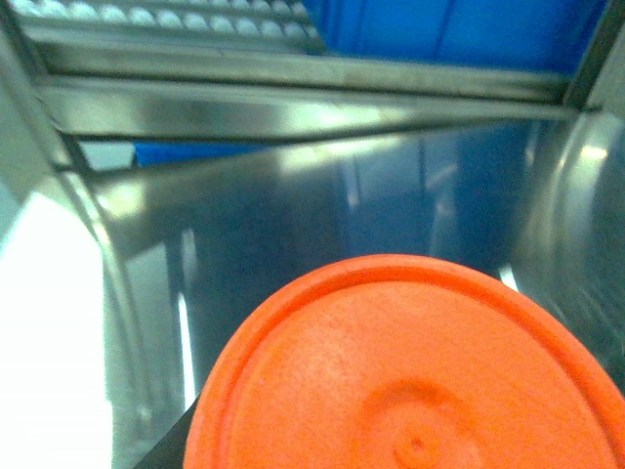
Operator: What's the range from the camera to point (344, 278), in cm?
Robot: About 7.0 cm from the camera.
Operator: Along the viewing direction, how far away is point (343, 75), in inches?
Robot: I'd estimate 16.9 in.
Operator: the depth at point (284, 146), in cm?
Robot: Depth: 42.9 cm.
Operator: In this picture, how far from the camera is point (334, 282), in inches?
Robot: Its depth is about 2.8 in.
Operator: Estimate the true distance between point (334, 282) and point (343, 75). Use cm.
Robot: About 40.7 cm apart.
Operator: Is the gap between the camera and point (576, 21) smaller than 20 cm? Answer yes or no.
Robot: no
